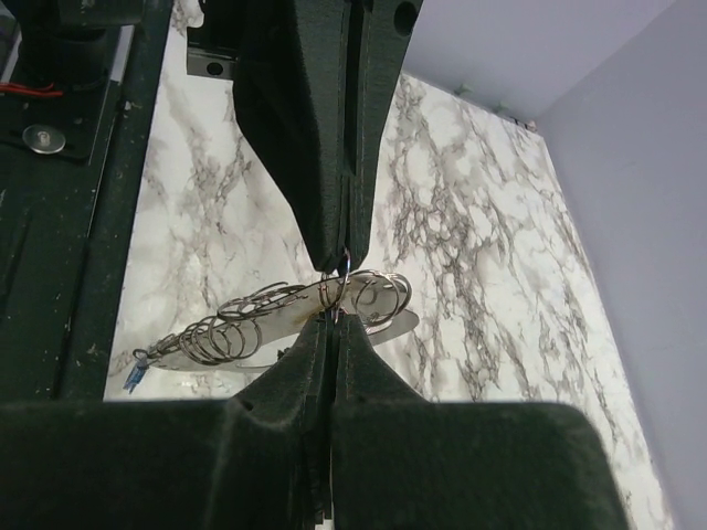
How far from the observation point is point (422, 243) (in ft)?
1.84

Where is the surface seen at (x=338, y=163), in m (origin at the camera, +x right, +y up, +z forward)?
(-0.006, 0.033, 0.137)

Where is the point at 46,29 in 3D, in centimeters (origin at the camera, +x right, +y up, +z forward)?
(-24.5, 18.9, 33.9)

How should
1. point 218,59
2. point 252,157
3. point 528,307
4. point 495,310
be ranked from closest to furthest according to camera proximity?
point 218,59 < point 252,157 < point 495,310 < point 528,307

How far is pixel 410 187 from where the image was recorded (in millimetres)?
597

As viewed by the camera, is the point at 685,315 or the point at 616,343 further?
the point at 616,343

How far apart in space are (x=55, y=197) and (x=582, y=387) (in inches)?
26.11

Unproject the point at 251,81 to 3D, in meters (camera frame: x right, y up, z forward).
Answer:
(-0.038, 0.068, 0.156)

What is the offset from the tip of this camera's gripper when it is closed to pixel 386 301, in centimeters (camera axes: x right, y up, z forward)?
(1.6, 0.7, 0.9)

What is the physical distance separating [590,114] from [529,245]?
1.078 ft

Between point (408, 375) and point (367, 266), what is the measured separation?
130 millimetres

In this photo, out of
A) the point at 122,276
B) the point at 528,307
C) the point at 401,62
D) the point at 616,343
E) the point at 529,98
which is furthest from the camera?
the point at 529,98

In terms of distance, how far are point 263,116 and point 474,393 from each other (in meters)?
0.43

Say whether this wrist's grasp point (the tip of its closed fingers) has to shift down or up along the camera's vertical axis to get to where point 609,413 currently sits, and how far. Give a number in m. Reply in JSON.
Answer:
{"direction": "down", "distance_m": 0.188}

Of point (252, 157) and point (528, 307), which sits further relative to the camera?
point (528, 307)

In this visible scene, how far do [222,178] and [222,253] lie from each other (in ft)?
0.29

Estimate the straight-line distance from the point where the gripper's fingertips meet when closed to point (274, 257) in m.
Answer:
0.30

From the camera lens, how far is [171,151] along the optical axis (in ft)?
1.42

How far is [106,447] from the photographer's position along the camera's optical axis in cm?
3.1

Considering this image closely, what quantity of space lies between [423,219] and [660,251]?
0.40 m

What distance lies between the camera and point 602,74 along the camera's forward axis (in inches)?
31.42

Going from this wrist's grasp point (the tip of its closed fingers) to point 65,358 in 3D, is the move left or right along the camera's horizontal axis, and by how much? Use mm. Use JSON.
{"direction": "left", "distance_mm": 212}

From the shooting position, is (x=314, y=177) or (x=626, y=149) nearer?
(x=314, y=177)

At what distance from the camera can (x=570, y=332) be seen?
2.114ft

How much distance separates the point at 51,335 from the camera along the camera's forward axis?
0.32 meters

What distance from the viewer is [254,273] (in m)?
0.42

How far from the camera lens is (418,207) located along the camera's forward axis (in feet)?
1.93
